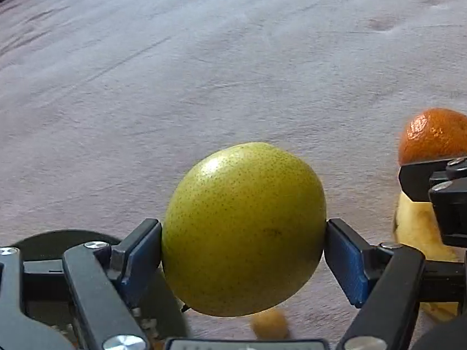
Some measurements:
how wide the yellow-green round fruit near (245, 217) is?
56 millimetres
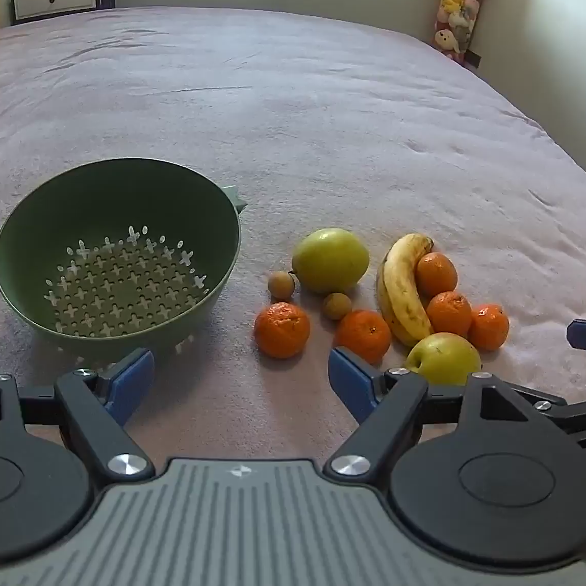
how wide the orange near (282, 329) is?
45 millimetres
